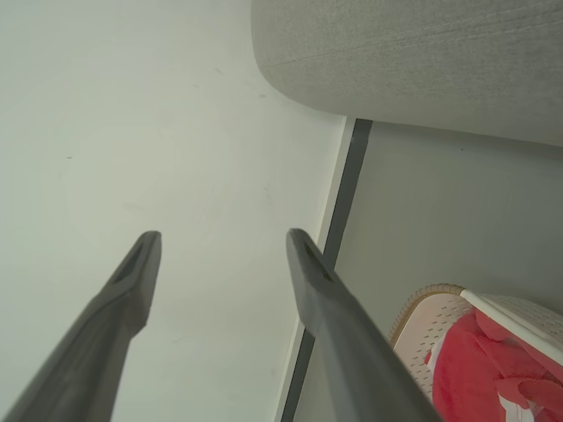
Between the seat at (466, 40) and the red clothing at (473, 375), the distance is 15.3 in.
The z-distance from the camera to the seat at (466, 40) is 7.7 in.
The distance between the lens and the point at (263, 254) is 29.1 in.
